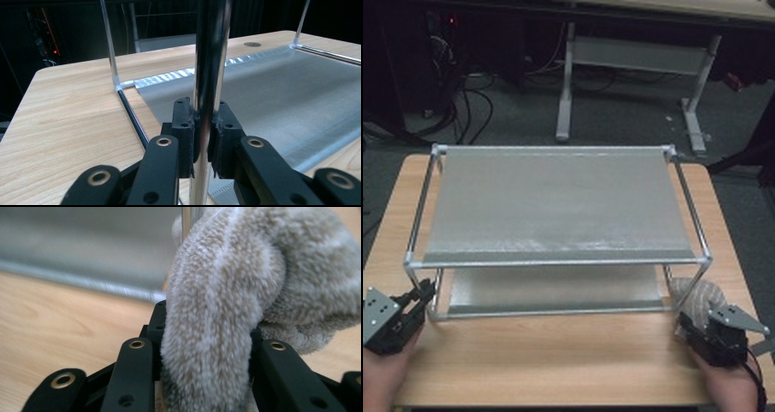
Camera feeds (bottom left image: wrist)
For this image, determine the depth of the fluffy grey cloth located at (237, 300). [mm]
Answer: 67 mm.
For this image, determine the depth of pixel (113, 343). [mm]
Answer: 129 mm.
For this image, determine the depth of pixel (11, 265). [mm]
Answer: 171 mm.
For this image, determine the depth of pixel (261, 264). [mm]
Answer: 68 mm.
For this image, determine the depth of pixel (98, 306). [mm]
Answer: 146 mm.
